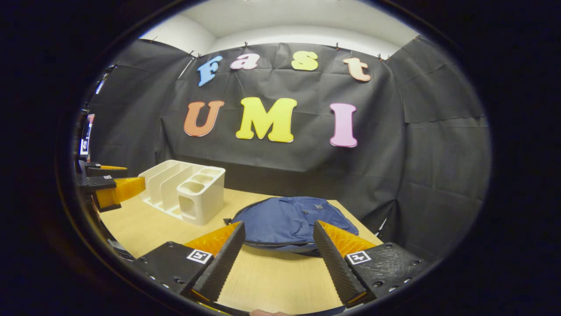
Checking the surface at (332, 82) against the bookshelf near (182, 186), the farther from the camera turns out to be the surface at (332, 82).
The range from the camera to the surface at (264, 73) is 81.5cm.
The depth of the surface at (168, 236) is 30.9cm.
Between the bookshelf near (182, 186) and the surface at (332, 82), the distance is 109.4cm.
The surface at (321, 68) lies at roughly 76.8cm from the camera.
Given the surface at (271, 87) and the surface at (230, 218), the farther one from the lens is the surface at (271, 87).
